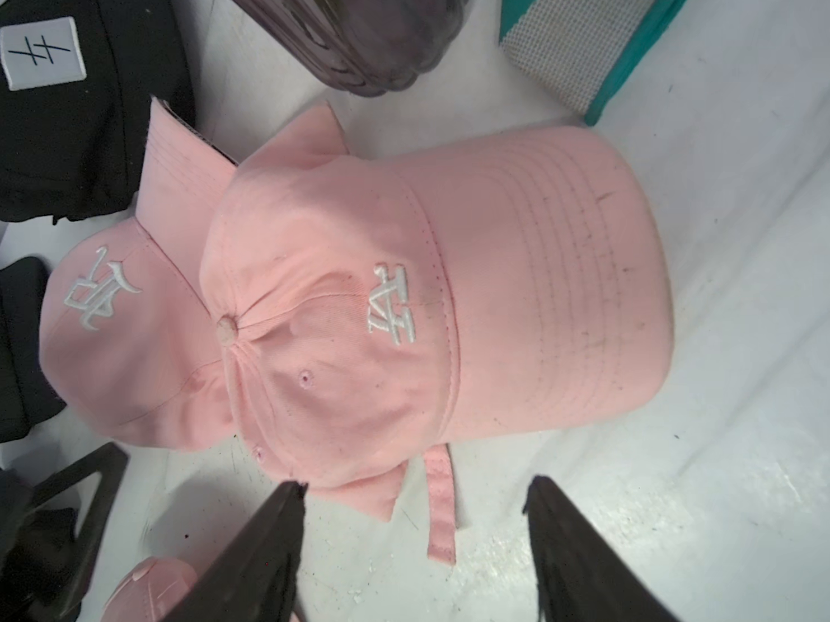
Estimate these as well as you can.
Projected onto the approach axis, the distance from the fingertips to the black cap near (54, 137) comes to 24 cm.
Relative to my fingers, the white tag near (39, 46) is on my left.
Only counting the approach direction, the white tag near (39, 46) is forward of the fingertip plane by 26 cm.
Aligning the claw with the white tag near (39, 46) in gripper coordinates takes 28 cm to the left and 11 cm up.
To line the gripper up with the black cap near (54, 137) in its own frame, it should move 27 cm to the left and 5 cm up.
